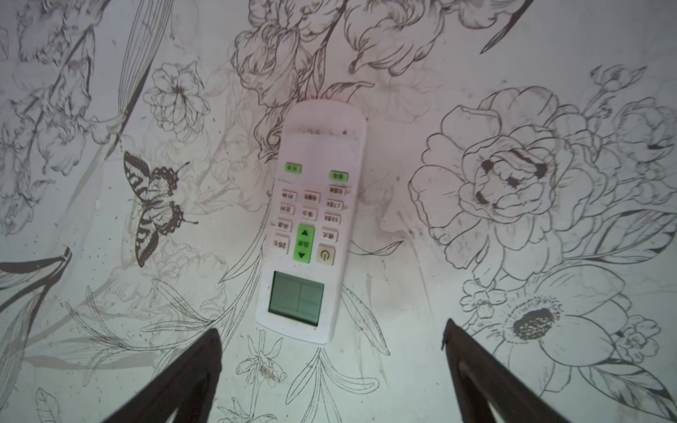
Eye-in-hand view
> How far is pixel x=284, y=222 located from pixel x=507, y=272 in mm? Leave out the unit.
143
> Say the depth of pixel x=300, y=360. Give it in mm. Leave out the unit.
174
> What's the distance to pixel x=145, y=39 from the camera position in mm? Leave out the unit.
199
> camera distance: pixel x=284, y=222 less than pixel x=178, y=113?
yes
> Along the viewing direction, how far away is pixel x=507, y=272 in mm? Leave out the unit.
146
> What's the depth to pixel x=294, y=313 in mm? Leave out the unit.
160
